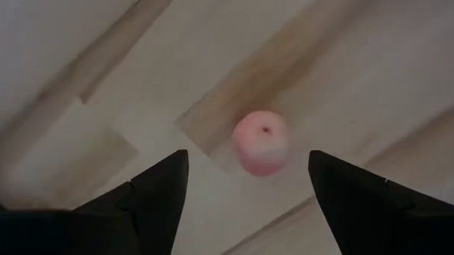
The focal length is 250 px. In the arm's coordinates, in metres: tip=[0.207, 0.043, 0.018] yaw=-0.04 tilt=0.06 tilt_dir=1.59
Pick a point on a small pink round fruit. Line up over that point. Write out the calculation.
Small pink round fruit: at (267, 131)
Going straight down, the gripper lands at: (246, 142)
Gap right in the picture ≈ 0.009 m
Gap up in the picture ≈ 0.012 m
Picture right, in the arm's axes = (cos(yaw), sin(yaw)) = (cos(-0.04), sin(-0.04)) = (0.999, -0.040)
Picture up, in the arm's axes = (-sin(yaw), cos(yaw)) = (0.040, 0.999)
Move = gap right × picture right + gap up × picture up = 0.009 × (0.999, -0.040) + 0.012 × (0.040, 0.999) = (0.009, 0.012) m
Goal = tip + move = (0.207, 0.043) + (0.009, 0.012) = (0.216, 0.055) m
Distance to move = √(0.009² + 0.012²) = 0.015 m
Already lined up (within 0.02 m)? 0.015 < 0.02, so yes
